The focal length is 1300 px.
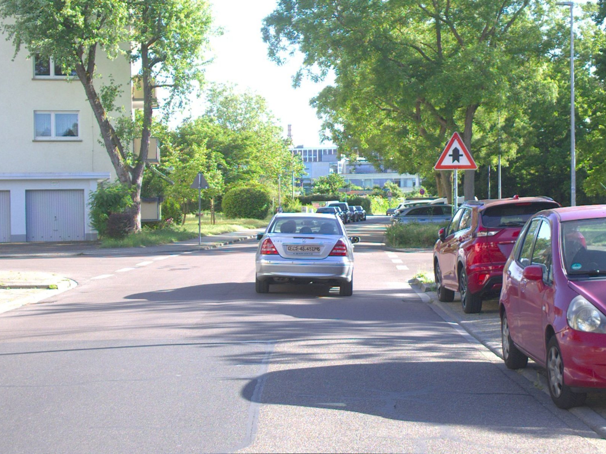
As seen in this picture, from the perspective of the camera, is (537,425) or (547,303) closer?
(537,425)

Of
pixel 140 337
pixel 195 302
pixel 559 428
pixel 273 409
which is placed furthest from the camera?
pixel 195 302

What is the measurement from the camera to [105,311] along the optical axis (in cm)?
1981

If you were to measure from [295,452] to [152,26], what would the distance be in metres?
48.7

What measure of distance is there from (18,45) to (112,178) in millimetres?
8178

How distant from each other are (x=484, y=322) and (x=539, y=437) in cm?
925

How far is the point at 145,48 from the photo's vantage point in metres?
55.9

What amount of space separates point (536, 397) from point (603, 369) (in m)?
1.62

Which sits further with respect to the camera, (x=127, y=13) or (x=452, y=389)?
(x=127, y=13)

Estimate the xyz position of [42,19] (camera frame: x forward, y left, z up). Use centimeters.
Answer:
(5258, 1055, 837)

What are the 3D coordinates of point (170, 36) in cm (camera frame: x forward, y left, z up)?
(5520, 564, 807)

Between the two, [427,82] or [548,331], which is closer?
[548,331]

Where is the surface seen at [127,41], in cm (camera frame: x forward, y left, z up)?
(5250, 709, 748)

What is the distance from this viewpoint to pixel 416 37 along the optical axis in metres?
52.0

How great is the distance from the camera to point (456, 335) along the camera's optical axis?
634 inches

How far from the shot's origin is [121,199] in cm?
5011

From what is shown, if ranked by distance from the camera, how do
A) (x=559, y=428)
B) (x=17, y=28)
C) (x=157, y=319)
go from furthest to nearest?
(x=17, y=28) > (x=157, y=319) > (x=559, y=428)

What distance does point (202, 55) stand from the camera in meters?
56.6

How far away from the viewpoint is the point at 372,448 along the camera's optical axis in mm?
8298

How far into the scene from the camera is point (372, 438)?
28.2 ft

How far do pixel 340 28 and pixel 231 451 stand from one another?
140 ft

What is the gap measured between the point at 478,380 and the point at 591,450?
326 centimetres

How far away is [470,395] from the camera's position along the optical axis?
10760mm
